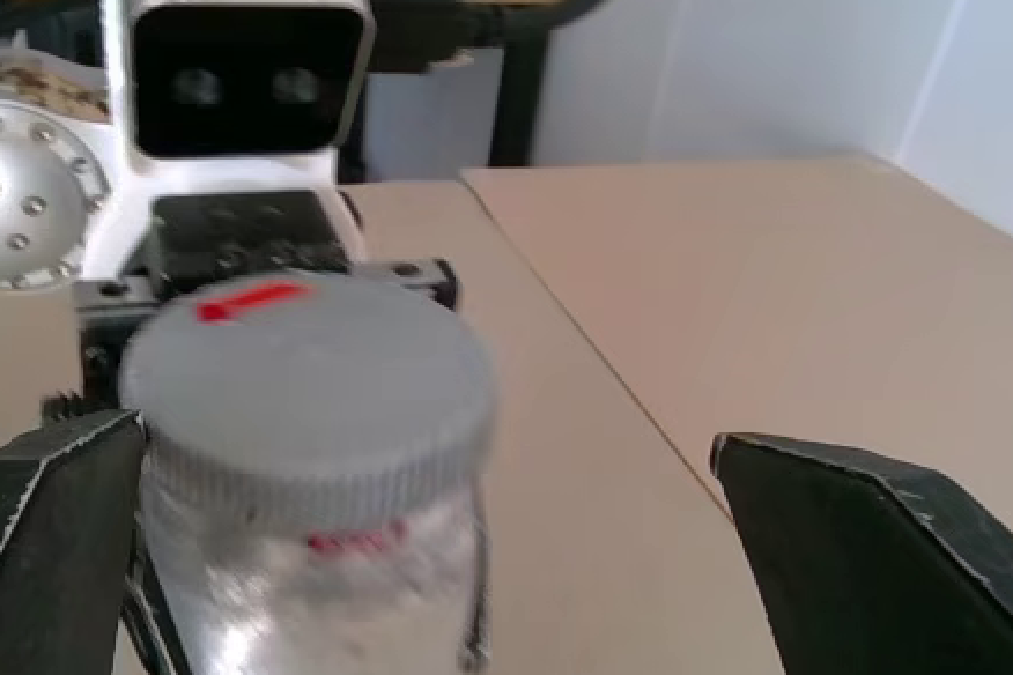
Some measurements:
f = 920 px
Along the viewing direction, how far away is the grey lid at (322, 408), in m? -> 0.109 m
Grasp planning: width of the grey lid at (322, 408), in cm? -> 4.6 cm
